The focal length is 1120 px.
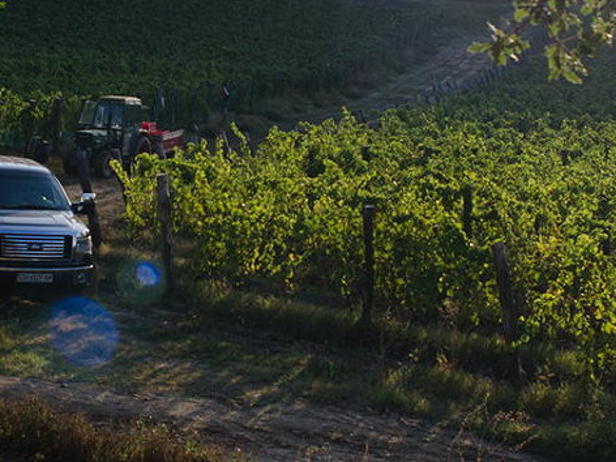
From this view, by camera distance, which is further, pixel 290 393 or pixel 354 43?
pixel 354 43

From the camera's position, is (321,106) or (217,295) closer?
(217,295)

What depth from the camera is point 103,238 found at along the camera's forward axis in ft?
62.5

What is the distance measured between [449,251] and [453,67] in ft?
149

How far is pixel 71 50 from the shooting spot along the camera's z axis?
56714 millimetres

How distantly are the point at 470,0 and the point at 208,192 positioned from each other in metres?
62.4

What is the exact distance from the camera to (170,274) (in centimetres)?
1561

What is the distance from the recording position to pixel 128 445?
8.53m

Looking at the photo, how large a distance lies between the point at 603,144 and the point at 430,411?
2054 cm

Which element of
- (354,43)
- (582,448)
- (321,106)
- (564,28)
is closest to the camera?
(564,28)

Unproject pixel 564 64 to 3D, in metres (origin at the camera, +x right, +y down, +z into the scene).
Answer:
(1.22, -0.79, 5.36)

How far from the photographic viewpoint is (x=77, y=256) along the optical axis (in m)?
14.5

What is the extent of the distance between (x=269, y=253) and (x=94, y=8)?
56.8 meters

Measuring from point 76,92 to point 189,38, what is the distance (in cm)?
2294

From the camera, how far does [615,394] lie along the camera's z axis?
11505mm

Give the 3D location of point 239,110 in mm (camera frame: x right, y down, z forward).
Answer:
(-2592, -4559, 41935)

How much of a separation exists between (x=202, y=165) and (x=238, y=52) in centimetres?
4319

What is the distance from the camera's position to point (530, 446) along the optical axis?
10.2 meters

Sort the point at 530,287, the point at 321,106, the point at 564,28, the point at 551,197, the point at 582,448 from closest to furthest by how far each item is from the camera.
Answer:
the point at 564,28, the point at 582,448, the point at 530,287, the point at 551,197, the point at 321,106

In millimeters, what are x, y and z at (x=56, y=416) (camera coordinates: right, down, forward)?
(-2040, 1504, 9093)

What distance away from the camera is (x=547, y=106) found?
44193mm

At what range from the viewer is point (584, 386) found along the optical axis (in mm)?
11516
